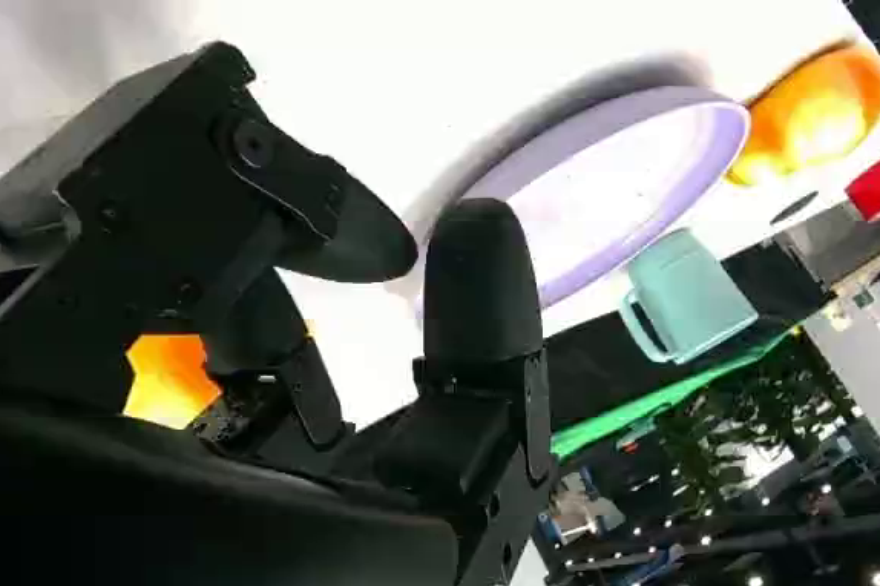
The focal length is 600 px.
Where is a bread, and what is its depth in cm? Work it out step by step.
Location: (808, 112)
Endpoints: (782, 77), (826, 165)
Span in pixels = sqrt((826 - 782)**2 + (165 - 77)**2) = 98 px
True span ~ 5.7 cm
Depth = focal length * true span / span in pixels = 600 * 5.7 / 98 = 34.9 cm
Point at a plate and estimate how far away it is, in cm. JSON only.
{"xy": [617, 175], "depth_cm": 32.5}
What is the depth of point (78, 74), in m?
0.13
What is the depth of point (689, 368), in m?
1.01
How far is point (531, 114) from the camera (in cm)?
23.4
